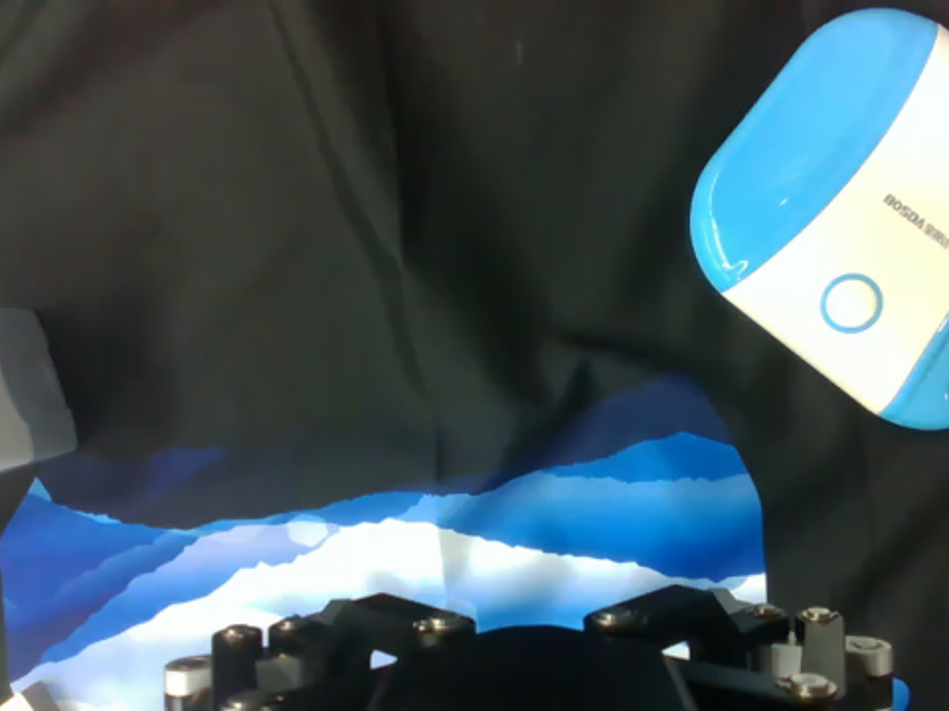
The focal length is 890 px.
The physical width of the button comes out to 2.5cm.
The button appears at a camera distance of 39.4cm.
